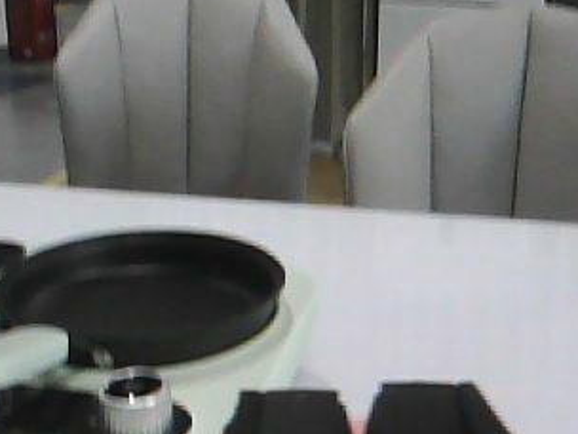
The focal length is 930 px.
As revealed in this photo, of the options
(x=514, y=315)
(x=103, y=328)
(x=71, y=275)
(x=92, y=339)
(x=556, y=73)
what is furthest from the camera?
(x=556, y=73)

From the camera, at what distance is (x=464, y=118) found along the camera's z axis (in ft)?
4.392

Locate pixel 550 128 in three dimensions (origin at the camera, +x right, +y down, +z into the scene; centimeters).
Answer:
(37.1, -12.5, 131.0)

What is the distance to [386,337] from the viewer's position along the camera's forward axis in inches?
25.58

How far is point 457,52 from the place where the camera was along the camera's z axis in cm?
134.1

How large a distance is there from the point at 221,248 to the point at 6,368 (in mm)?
218

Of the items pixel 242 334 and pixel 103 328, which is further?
pixel 103 328

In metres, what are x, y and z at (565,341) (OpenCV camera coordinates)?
(0.194, 0.087, 0.648)

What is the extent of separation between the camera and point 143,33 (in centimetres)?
181.5

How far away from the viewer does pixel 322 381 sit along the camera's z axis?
23.14 inches

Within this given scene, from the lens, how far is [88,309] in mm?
555

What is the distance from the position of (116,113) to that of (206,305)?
1296 mm

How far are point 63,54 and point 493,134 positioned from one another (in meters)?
0.832

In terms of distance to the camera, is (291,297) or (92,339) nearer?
(92,339)

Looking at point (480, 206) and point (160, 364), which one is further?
point (480, 206)

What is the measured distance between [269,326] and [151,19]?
139.9 cm

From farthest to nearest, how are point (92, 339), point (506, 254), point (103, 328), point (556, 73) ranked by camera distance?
point (556, 73) → point (506, 254) → point (103, 328) → point (92, 339)

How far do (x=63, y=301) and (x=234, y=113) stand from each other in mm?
1286

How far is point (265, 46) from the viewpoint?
1776mm

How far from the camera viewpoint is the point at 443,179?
134.6cm

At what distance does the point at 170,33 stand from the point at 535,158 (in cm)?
82.3

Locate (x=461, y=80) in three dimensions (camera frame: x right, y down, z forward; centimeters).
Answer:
(24.9, -19.7, 133.9)

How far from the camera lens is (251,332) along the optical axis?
19.61 inches
